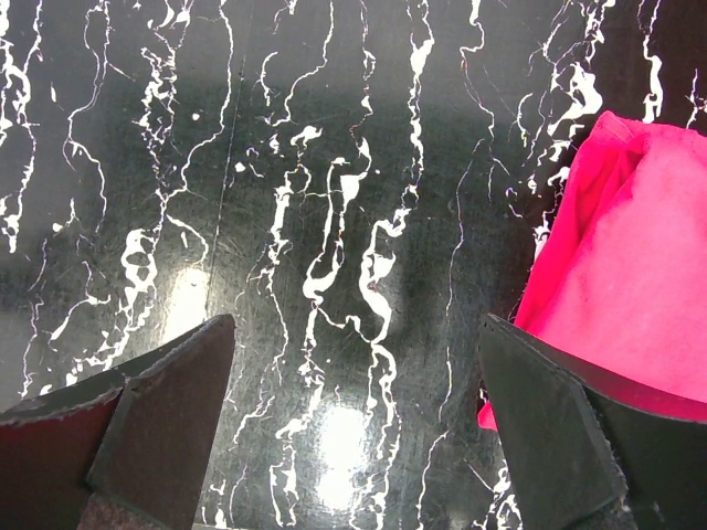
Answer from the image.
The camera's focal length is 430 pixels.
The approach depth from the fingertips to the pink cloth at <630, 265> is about 0.081 m.
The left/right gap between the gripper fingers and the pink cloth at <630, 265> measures 0.160 m to the right.
